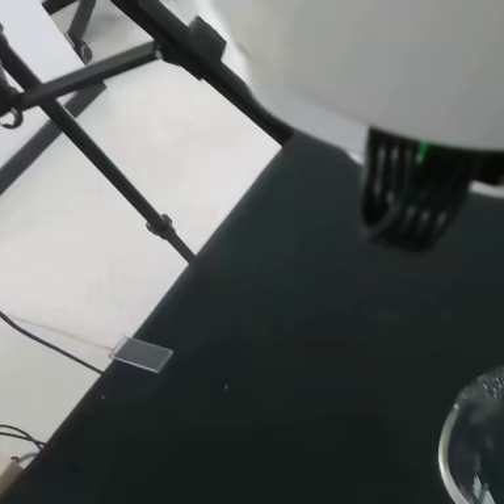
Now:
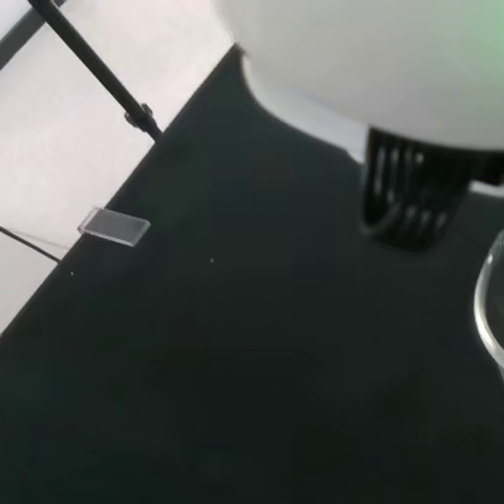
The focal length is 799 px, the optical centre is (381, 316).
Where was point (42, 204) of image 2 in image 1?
[61, 299]
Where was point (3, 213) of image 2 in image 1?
[23, 307]
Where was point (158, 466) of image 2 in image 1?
out of view
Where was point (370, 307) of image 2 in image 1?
[363, 434]
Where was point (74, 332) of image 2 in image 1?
[104, 452]
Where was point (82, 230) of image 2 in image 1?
[112, 356]
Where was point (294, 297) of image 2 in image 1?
[297, 423]
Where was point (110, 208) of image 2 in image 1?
[138, 337]
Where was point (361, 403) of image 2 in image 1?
out of view
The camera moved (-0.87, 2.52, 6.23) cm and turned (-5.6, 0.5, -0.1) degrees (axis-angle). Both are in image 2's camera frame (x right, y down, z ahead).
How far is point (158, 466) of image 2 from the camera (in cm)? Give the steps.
In image 1: out of view, so can't triangulate
Estimated depth: about 35.9 cm
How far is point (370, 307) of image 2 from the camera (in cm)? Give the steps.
In image 1: (363, 434)
Lens distortion: small
Corrected for the turn = (363, 434) rotated by (5.6, -0.5, 0.1) degrees = (356, 355)
Disparity in y = 355 - 307 = 48 px
Pixels from centre = 355 - 316 = 39 px
Depth = (focal length * move down - pixels from centre * move ahead) / disparity = (799 * 2.52 - 39 * 6.23) / 48 = (2013.48 - 242.97) / 48 = 1770.51 / 48 = 36.9 cm
